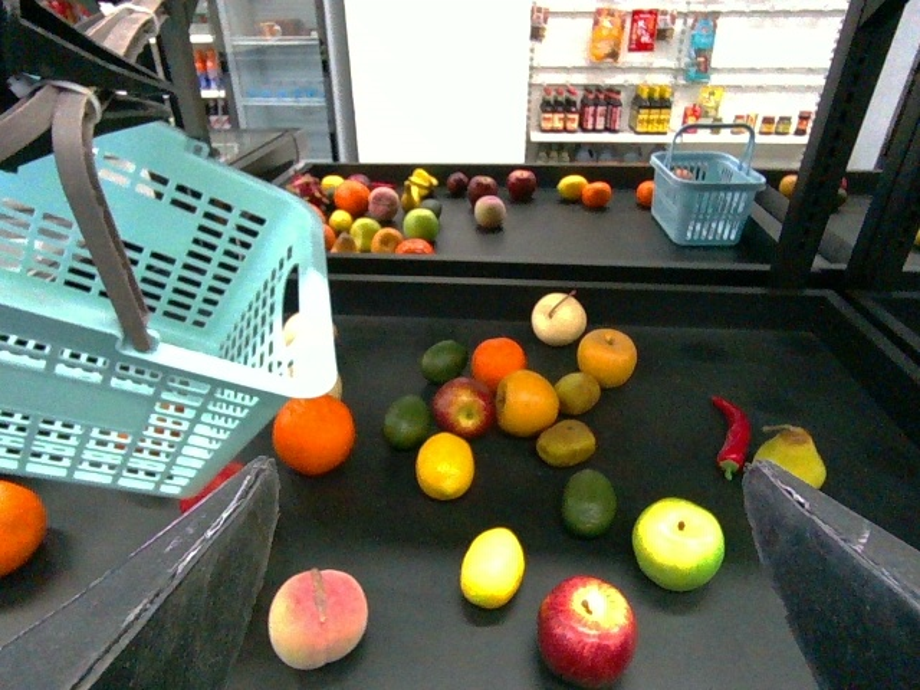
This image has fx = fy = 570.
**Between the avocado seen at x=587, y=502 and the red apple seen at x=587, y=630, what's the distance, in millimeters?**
165 mm

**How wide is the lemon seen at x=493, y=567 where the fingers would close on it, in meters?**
0.061 m

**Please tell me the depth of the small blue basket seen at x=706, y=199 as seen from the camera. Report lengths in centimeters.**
130.1 cm

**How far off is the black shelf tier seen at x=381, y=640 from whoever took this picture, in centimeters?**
51.4 cm

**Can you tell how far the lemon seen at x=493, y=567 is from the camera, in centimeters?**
53.5 cm

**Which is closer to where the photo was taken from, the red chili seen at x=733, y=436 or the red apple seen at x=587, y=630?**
the red apple

